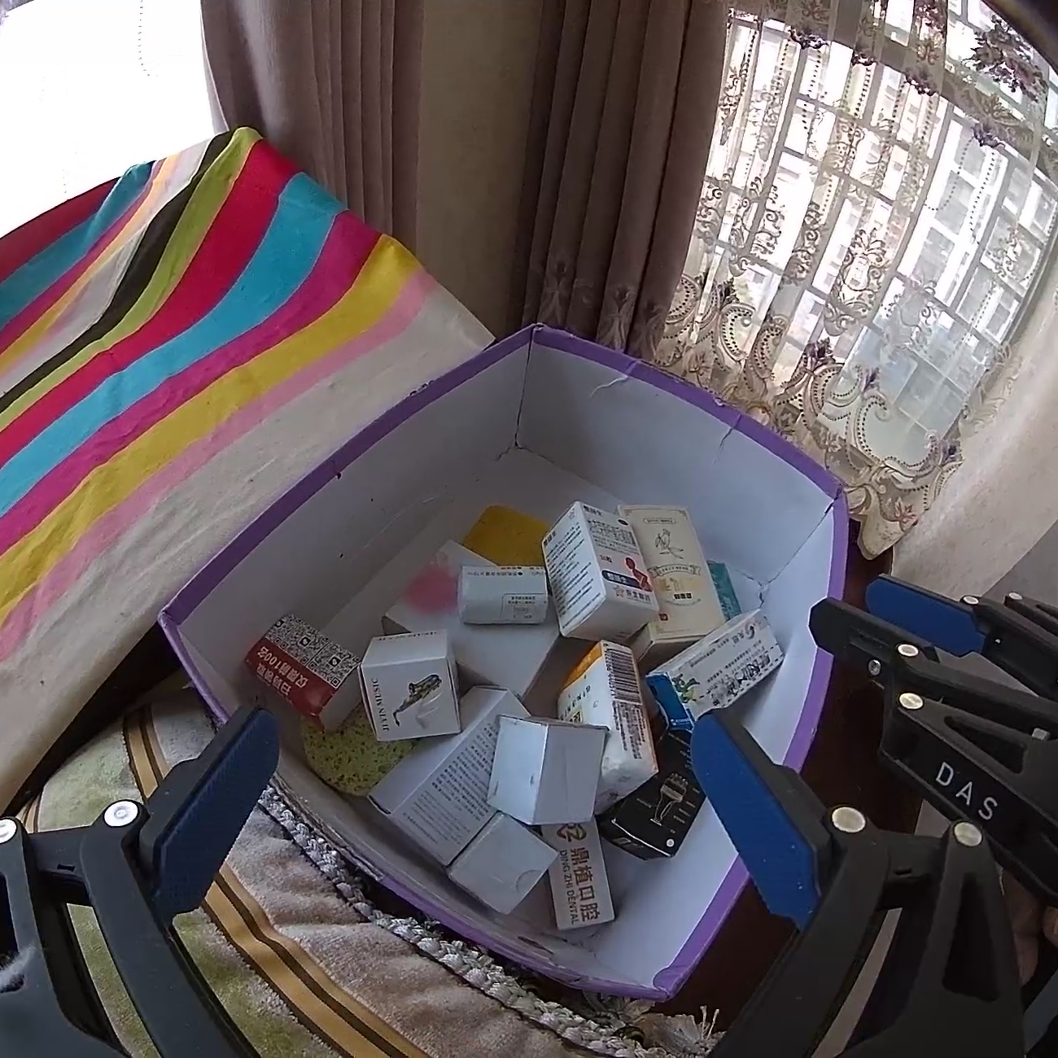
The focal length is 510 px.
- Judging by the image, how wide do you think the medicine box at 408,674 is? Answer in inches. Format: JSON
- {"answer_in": 1.7}
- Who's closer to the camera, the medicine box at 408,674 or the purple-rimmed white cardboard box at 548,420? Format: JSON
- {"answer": "medicine box"}
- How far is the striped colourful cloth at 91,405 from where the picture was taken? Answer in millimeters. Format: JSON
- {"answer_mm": 271}
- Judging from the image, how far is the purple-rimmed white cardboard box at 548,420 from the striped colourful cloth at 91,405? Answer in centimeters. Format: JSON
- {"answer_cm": 34.9}
